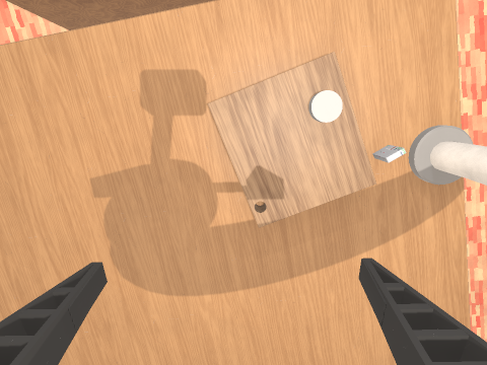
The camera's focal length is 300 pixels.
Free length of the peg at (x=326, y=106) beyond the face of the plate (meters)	0.020 m
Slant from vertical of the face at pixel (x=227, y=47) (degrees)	90°
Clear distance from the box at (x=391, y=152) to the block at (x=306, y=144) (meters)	0.019 m
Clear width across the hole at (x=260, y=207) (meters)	0.018 m
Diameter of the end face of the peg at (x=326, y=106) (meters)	0.042 m
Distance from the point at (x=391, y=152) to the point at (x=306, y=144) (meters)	0.121 m
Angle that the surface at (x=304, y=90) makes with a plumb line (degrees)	90°
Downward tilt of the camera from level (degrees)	78°
